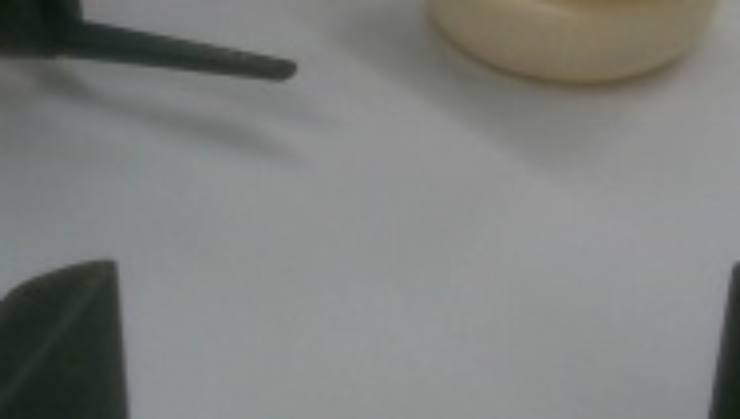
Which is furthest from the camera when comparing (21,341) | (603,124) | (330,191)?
(603,124)

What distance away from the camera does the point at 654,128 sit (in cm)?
28.0

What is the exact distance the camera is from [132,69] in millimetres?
301

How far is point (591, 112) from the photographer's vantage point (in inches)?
11.24

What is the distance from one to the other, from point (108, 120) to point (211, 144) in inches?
1.46

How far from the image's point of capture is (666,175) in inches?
10.39

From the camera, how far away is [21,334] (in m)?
0.078

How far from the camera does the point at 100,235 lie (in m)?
0.242

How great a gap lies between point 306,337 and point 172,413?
38mm

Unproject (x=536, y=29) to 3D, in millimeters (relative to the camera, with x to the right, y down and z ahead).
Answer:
(52, -57, 278)

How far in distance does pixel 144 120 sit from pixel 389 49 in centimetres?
9.1

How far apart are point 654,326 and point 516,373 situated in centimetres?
4.0

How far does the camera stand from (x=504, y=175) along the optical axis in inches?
10.36

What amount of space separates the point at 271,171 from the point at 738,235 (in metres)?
0.136

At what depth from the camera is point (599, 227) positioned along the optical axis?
0.248 m

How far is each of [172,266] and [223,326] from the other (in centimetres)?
2.6

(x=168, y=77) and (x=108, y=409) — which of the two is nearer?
(x=108, y=409)

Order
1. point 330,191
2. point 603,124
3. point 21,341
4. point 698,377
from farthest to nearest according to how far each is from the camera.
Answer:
point 603,124 → point 330,191 → point 698,377 → point 21,341

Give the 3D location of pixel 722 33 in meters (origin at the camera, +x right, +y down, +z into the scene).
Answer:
(0.128, -0.064, 0.320)

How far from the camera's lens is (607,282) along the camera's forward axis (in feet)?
0.764

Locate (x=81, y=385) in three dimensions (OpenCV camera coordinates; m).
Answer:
(-0.029, 0.018, 0.084)
